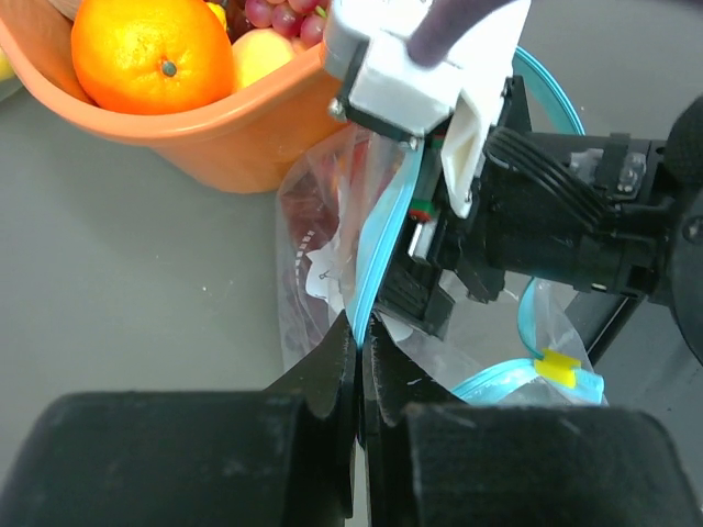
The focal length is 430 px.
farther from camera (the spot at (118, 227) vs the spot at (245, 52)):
spot at (118, 227)
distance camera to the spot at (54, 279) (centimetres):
32.7
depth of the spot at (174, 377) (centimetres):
31.9
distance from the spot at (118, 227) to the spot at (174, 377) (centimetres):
12.4
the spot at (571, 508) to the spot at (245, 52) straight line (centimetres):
27.2
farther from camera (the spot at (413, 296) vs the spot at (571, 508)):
spot at (413, 296)
